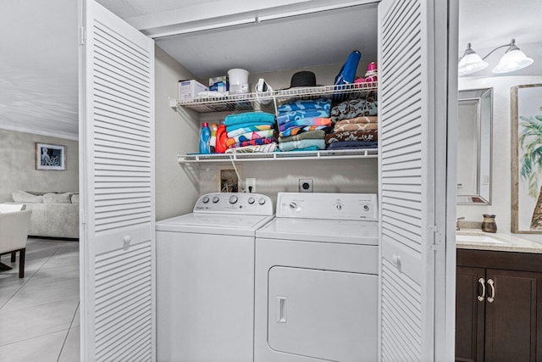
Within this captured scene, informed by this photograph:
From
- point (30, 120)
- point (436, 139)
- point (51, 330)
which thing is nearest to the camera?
point (436, 139)

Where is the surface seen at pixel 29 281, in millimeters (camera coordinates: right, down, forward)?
(-2786, 1151, 3111)

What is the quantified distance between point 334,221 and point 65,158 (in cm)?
836

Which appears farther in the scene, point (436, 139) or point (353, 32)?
point (353, 32)

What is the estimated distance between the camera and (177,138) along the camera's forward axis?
2.08 meters

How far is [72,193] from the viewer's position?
18.0ft

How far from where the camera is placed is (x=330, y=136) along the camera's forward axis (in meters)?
1.80

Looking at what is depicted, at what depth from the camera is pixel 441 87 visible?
94 cm

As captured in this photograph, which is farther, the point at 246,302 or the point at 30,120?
the point at 30,120

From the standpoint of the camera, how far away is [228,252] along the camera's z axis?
1.56 meters

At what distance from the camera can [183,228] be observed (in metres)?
1.66

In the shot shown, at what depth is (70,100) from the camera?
436 centimetres

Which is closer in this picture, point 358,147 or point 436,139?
point 436,139

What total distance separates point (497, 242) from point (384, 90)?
1.21m

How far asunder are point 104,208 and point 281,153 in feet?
3.55

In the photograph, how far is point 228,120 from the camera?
2041mm

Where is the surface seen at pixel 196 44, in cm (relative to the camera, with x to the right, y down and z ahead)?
(-52, -95, 188)

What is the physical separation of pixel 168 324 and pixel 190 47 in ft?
6.09

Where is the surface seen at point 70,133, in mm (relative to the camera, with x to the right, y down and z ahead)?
(-5365, -1270, 7234)

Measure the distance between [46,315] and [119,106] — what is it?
2.13 m

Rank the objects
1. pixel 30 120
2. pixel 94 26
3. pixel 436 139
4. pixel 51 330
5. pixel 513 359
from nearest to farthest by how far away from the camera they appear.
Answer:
pixel 436 139
pixel 94 26
pixel 513 359
pixel 51 330
pixel 30 120

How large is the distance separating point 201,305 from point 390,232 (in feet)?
3.79

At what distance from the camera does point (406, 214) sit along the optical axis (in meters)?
1.11
